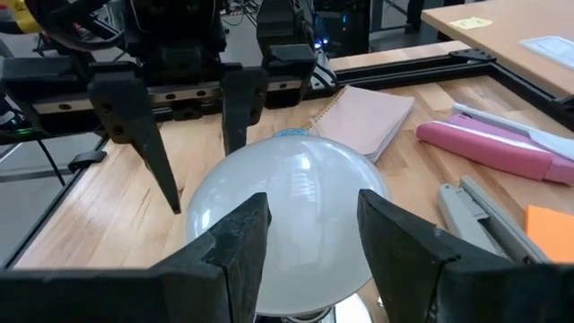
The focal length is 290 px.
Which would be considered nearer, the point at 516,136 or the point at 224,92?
the point at 224,92

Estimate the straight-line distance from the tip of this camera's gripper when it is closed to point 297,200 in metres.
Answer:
0.025

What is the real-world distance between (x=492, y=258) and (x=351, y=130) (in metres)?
0.370

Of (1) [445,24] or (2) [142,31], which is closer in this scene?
(2) [142,31]

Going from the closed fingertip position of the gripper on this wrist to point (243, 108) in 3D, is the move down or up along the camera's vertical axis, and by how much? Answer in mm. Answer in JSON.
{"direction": "up", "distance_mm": 52}

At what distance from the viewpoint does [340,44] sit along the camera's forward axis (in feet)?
7.514

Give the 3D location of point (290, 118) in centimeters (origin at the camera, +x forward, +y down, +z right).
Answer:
(49.5, -7.2, 0.5)

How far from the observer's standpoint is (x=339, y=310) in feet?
0.802

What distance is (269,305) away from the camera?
0.119m

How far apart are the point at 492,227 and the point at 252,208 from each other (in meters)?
0.268

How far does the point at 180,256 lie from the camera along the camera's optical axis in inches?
2.49

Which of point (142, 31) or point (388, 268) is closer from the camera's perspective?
point (388, 268)

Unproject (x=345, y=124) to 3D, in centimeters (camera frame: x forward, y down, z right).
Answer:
(43.5, -5.6, 8.7)

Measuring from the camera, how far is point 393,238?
78mm

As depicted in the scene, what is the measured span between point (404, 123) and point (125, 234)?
0.408 m

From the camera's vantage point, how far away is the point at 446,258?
6.0cm

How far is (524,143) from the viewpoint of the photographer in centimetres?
32.7

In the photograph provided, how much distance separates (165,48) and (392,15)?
341.3 cm

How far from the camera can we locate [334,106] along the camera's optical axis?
0.480 metres

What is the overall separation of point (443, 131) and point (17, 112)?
75.7 cm

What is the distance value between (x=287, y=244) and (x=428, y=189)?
0.267m

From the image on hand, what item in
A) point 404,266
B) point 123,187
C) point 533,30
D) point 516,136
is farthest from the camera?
point 533,30

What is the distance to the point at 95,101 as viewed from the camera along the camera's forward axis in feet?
0.517

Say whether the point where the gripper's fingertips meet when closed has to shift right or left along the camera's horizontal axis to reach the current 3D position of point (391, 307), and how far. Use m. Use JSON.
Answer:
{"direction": "right", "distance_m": 0.019}

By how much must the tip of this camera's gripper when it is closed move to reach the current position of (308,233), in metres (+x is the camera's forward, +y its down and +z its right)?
(0.017, 0.013, -0.002)

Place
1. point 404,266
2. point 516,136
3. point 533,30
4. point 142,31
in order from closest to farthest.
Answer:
point 404,266 < point 142,31 < point 516,136 < point 533,30

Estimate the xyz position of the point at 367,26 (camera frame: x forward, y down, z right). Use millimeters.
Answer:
(2399, -1117, 662)
